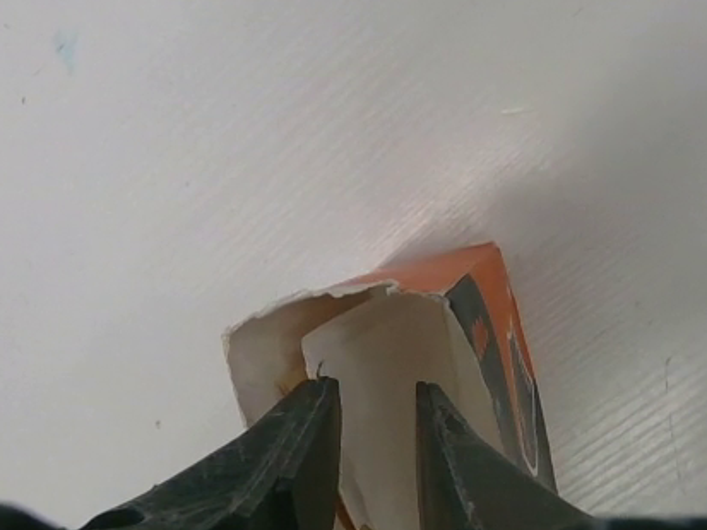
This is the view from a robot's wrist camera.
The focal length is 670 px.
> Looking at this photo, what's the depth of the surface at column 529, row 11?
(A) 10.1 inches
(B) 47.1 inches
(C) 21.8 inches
(A) 10.1 inches
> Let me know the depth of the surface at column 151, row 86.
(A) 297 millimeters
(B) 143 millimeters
(A) 297 millimeters
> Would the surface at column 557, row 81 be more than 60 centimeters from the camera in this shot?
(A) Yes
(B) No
(B) No
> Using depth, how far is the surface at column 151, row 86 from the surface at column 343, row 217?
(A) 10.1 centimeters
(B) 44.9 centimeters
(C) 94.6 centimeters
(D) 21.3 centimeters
(A) 10.1 centimeters
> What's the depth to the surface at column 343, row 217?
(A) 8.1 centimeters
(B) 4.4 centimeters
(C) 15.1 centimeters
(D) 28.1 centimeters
(D) 28.1 centimeters
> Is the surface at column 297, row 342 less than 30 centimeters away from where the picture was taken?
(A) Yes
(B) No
(A) Yes
